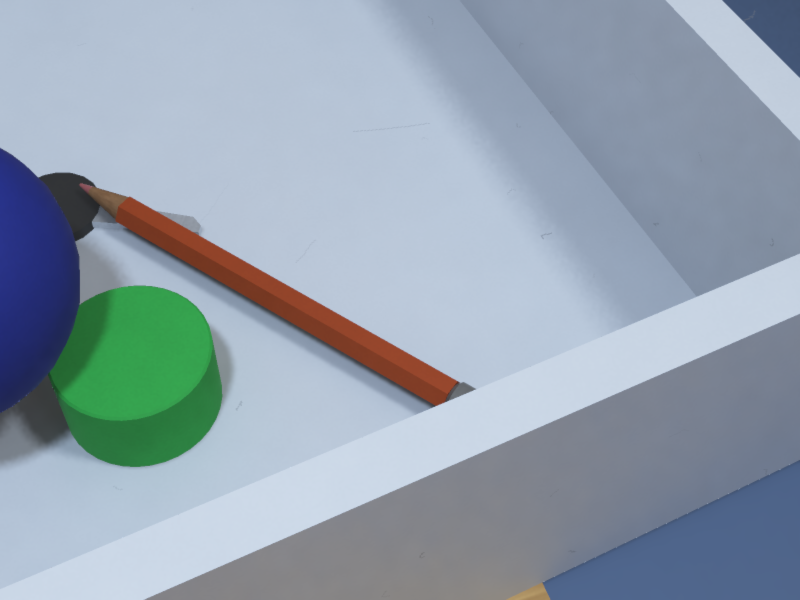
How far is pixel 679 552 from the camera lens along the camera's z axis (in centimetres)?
29.0

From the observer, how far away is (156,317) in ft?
0.976

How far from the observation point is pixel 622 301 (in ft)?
1.081

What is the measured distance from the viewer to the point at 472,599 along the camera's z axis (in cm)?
27.1

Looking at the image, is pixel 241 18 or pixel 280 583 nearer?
pixel 280 583

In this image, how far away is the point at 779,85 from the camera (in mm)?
276

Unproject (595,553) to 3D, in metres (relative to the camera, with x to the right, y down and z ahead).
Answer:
(0.045, 0.059, 0.286)

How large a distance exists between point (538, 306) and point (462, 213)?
38 mm

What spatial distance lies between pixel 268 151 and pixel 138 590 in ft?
0.604

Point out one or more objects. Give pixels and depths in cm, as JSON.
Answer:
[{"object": "cylinder", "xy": [138, 376], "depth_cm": 28.7}]

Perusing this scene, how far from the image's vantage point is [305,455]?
300mm

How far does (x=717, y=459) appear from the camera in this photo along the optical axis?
0.908 feet

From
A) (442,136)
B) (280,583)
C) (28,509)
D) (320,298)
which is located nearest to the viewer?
(280,583)

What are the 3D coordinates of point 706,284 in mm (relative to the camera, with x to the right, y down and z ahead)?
(80, -4, 323)

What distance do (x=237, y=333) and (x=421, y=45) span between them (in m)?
0.123

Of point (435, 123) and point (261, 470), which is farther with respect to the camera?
point (435, 123)

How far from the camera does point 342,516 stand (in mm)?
212

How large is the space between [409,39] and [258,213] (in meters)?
0.085
